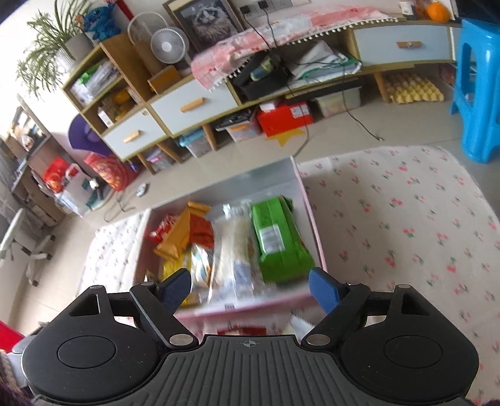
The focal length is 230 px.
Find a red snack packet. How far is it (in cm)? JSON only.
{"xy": [157, 236], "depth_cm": 33.5}
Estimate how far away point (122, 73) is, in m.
0.765
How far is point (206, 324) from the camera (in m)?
0.252
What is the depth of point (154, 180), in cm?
126.0
